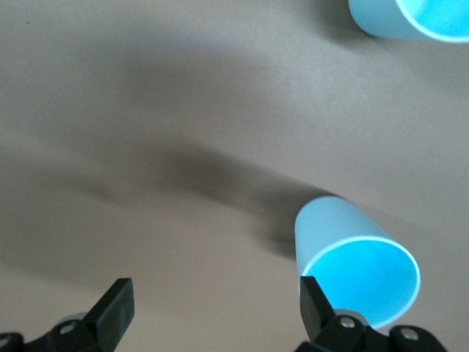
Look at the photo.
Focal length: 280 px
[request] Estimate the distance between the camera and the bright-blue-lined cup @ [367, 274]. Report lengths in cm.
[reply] 21.5 centimetres
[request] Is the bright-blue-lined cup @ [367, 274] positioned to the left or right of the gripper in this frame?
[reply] Right
